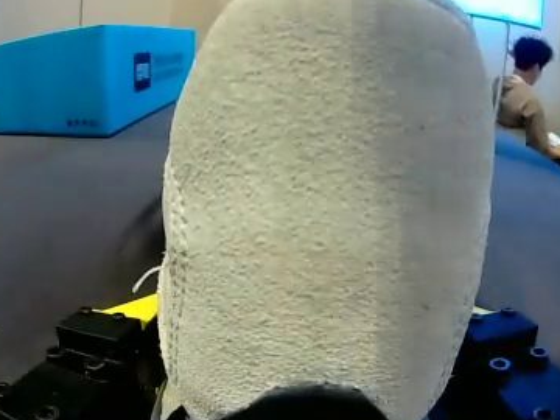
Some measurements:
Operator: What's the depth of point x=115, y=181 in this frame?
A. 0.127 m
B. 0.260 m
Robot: B. 0.260 m
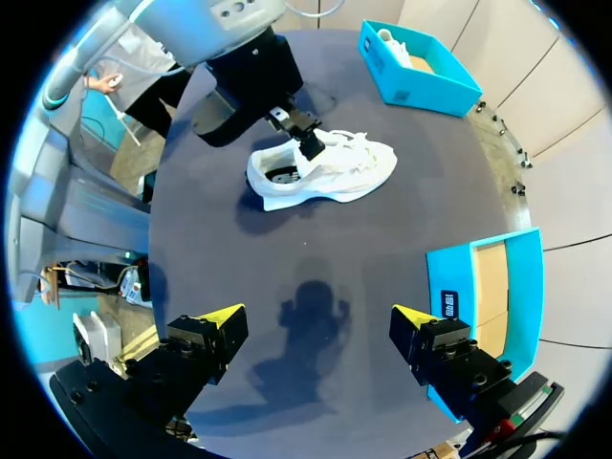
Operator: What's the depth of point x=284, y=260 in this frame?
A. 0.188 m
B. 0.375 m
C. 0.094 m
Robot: B. 0.375 m
